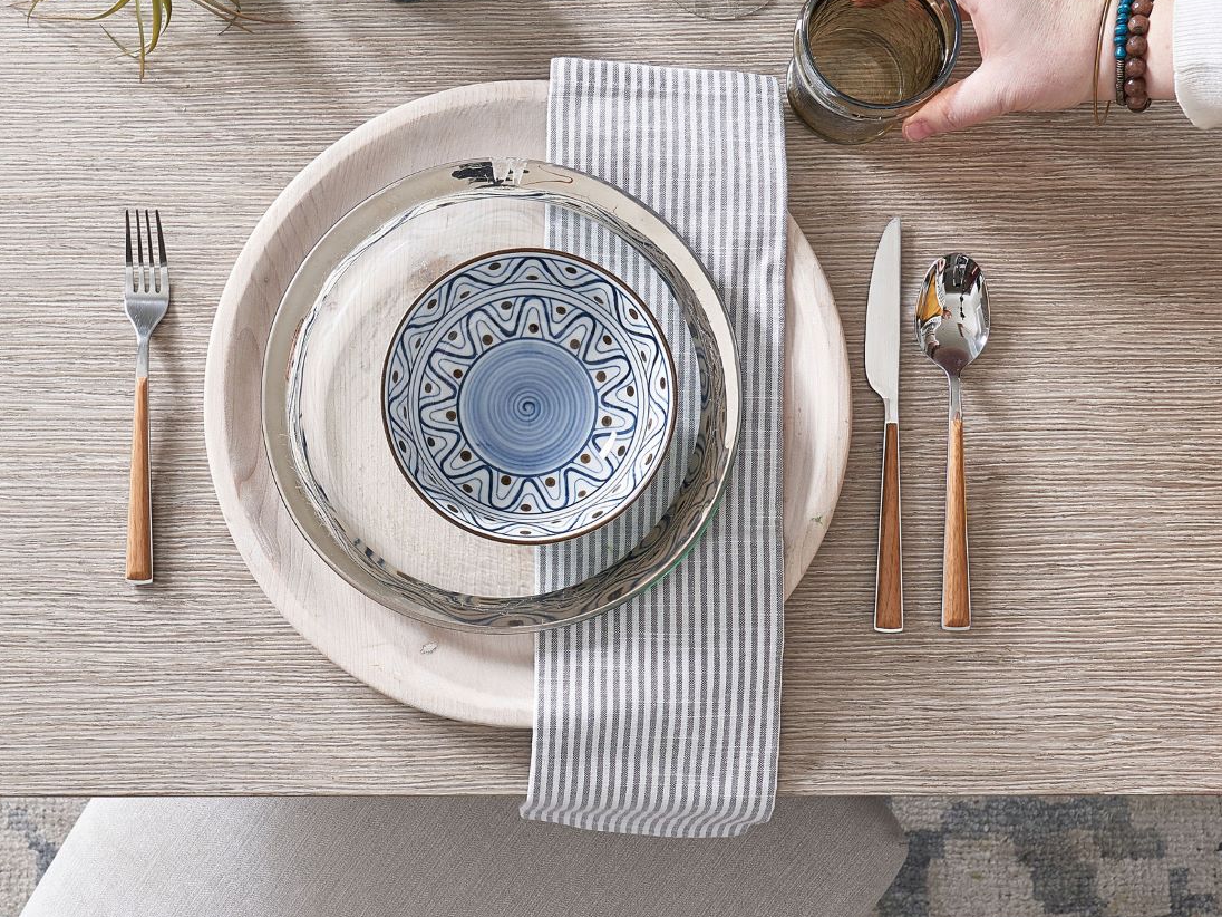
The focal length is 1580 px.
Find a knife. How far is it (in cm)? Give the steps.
Position in the image: (889, 393)
Opposite edges: (885, 229), (889, 629)
Apparent size = √((889 − 885)² + (629 − 229)²) = 400 px
True size ≈ 23.1 cm
Depth = focal length × true size ÷ apparent size = 1580 × 23.1 ÷ 400 = 91.2 cm
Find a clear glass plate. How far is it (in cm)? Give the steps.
Position in the image: (351, 396)
Opposite edges: (478, 158), (493, 627)
Apparent size = √((493 − 478)² + (627 − 158)²) = 469 px
True size ≈ 25.6 cm
Depth = focal length × true size ÷ apparent size = 1580 × 25.6 ÷ 469 = 86.2 cm
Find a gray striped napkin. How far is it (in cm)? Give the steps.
Position in the image: (720, 607)
Opposite edges: (663, 828), (695, 77)
Apparent size = √((695 − 663)² + (828 − 77)²) = 752 px
True size ≈ 41.8 cm
Depth = focal length × true size ÷ apparent size = 1580 × 41.8 ÷ 752 = 87.8 cm
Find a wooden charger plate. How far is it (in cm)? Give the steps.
Position in the image: (249, 474)
Opposite edges: (206, 417), (850, 404)
Apparent size = √((850 − 206)² + (417 − 404)²) = 644 px
True size ≈ 36.4 cm
Depth = focal length × true size ÷ apparent size = 1580 × 36.4 ÷ 644 = 89.3 cm
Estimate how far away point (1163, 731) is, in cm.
89.9
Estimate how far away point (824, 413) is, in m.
0.901
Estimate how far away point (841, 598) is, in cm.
90.2
